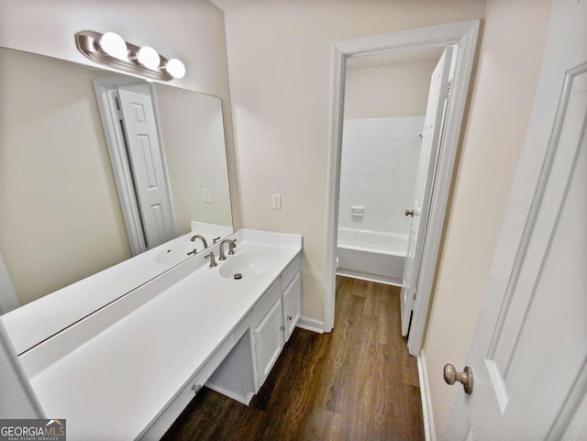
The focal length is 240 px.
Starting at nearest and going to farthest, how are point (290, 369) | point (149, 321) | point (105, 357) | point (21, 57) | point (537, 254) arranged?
point (537, 254) < point (21, 57) < point (105, 357) < point (149, 321) < point (290, 369)

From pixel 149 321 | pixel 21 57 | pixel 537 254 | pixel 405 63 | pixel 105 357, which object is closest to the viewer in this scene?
pixel 537 254

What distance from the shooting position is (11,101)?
750mm

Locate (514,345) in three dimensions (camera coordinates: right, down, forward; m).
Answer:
(0.43, 0.24, 0.47)

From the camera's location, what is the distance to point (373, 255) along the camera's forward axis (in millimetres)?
2682

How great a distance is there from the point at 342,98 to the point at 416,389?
1.93m

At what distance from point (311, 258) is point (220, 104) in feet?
4.25

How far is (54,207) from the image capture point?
2.88ft

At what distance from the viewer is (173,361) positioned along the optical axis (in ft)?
2.93

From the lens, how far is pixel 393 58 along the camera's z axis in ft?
8.04

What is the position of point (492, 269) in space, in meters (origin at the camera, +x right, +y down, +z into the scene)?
(0.50, 0.12, 0.61)

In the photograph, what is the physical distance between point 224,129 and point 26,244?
4.09ft

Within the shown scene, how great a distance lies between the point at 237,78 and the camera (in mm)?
1675

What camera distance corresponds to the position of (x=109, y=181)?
3.37ft

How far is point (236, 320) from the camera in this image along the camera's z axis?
1.10 metres

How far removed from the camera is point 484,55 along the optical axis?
1.10 meters

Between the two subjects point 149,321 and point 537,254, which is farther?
point 149,321

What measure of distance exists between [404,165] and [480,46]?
183cm

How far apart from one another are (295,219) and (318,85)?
2.98 feet

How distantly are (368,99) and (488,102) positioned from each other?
210 cm

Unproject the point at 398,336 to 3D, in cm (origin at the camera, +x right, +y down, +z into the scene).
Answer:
(88, 97, 202)

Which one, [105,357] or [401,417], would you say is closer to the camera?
[105,357]
